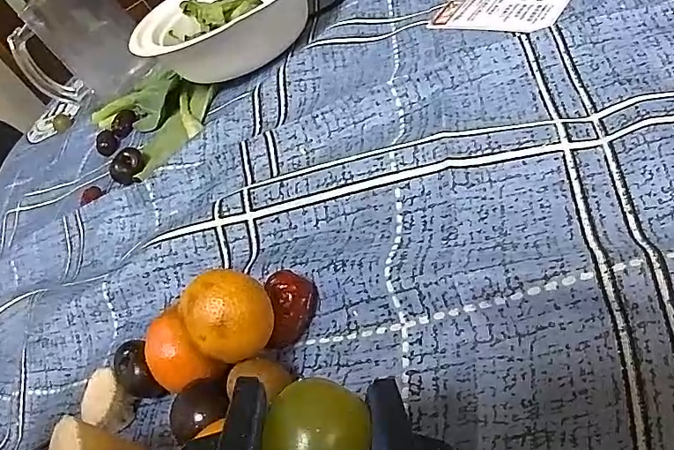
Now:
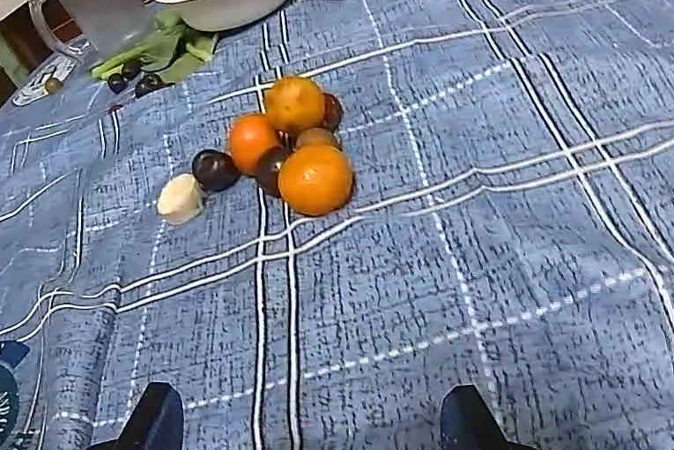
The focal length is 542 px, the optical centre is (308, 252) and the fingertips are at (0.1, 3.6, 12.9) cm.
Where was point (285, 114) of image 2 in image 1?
[201, 343]
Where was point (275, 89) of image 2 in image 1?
[191, 299]
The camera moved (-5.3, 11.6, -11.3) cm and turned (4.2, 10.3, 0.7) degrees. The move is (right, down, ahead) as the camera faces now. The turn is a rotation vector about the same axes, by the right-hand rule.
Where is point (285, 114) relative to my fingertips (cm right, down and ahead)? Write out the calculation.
Same point in image 1: (201, 343)
Lens distortion: small
Corrected for the turn = (201, 343) rotated by (-4.2, -10.3, -0.7) degrees = (94, 393)
Shift in y = 393 − 114 = 279 px
Pixels from centre = 393 − 252 = 141 px
Depth = (focal length × move down − pixels from centre × move ahead) ÷ shift = (542 × 11.6 − 141 × (-11.3)) ÷ 279 = (6287.2 − (-1593.3)) ÷ 279 = 7880.5 ÷ 279 = 28.2 cm
Right of the camera ≈ -1.2 cm
Down from the camera ≈ -7.4 cm
Offset = (right, down, depth) − fingertips = (-1.2, -7.4, 28.2) − (0.1, 3.6, 12.9) = (-1.3, -11.0, 15.3) cm
Between the fingers? no
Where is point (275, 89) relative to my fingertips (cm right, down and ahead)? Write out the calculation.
Same point in image 1: (191, 299)
Lens distortion: small
Corrected for the turn = (191, 299) rotated by (-4.2, -10.3, -0.7) degrees = (83, 346)
Shift in y = 346 − 89 = 257 px
Pixels from centre = 346 − 252 = 94 px
Depth = (focal length × move down − pixels from centre × move ahead) ÷ shift = (542 × 11.6 − 94 × (-11.3)) ÷ 257 = (6287.2 − (-1062.2)) ÷ 257 = 7349.4 ÷ 257 = 28.6 cm
Right of the camera ≈ -1.8 cm
Down from the camera ≈ -8.9 cm
Offset = (right, down, depth) − fingertips = (-1.8, -8.9, 28.6) − (0.1, 3.6, 12.9) = (-1.9, -12.5, 15.7) cm
Between the fingers? no
